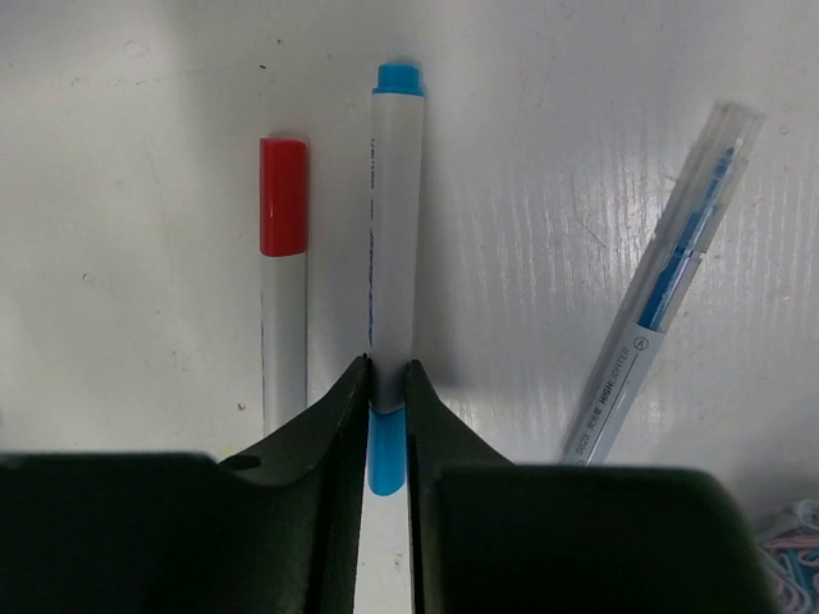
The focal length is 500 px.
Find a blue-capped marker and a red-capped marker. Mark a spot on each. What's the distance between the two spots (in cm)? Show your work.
Blue-capped marker: at (399, 92), depth ≈ 11.8 cm
Red-capped marker: at (283, 169), depth ≈ 13.0 cm
Offset across the image ≈ 3.4 cm
Depth offset = 13.0 - 11.8 = 1.2 cm
Distance = √(offset across the image² + depth offset²) = √(3.4² + 1.2²) = 3.6 cm
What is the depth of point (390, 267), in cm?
13.1
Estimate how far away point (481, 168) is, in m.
0.129
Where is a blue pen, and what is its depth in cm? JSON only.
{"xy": [718, 159], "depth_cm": 12.0}
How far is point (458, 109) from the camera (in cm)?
12.5
